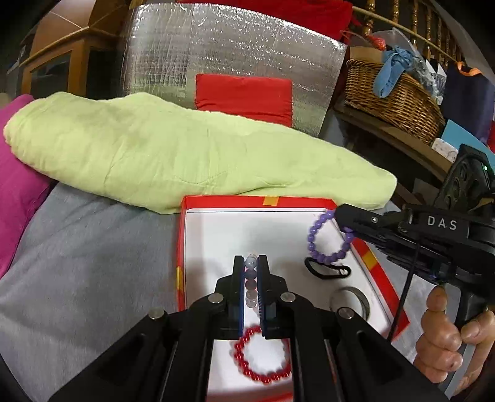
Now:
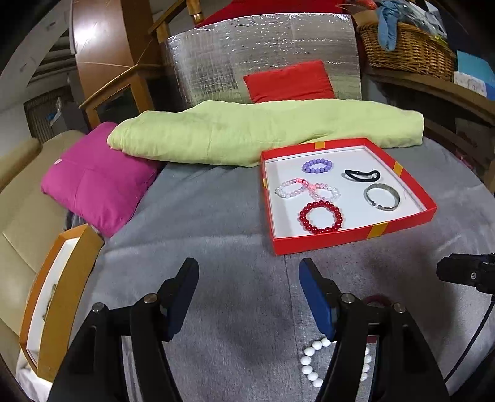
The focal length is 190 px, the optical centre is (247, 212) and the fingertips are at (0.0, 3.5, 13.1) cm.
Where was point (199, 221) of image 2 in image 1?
[83, 312]
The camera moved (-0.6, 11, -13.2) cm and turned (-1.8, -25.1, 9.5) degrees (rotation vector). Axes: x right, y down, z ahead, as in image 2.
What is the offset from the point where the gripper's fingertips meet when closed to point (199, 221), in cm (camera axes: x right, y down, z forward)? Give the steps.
Same point in image 1: (83, 312)
Lens distortion: too large to triangulate
Depth ≈ 31.6 cm
Right of the camera = (x - centre x) × depth / focal length = (199 - 247) × 31.6 / 190 = -8.0 cm
Down from the camera = (y - centre y) × depth / focal length = (221 - 212) × 31.6 / 190 = 1.5 cm
Offset = (right, down, depth) - fingertips = (-8.0, 1.5, 31.6) - (0.0, 3.5, 13.1) = (-8.0, -2.0, 18.5) cm
Is that point where the fingertips would close? no
